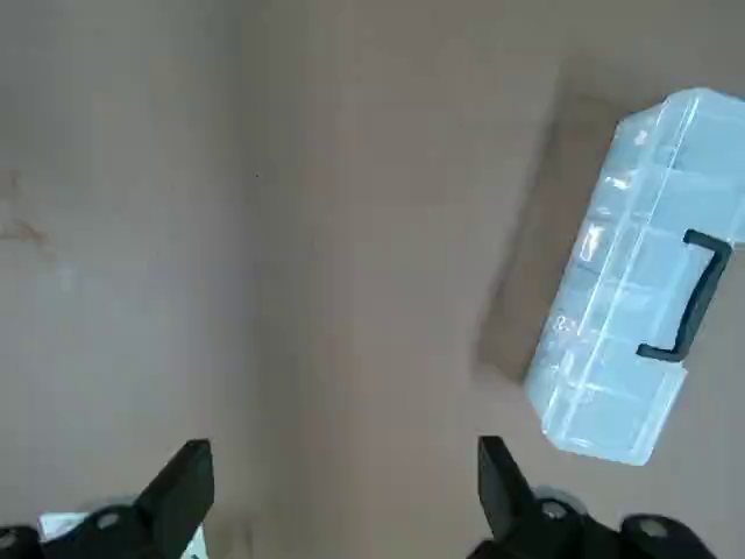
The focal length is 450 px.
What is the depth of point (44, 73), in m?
0.500
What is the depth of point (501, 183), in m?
0.517
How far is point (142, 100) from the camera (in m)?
0.504
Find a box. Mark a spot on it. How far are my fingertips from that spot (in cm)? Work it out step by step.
Where the fingertips would meet: at (349, 439), depth ≈ 15.6 cm
Box: at (644, 274), depth ≈ 46.0 cm
Forward = object depth - fingertip depth = 46.0 - 15.6 = 30.4 cm
Right of the fingertips ≈ 28.6 cm
Down from the fingertips ≈ -6.2 cm
Total distance = sqrt(forward^2 + right^2 + down^2) = sqrt(30.4^2 + 28.6^2 + (-6.2)^2) = 42.2 cm
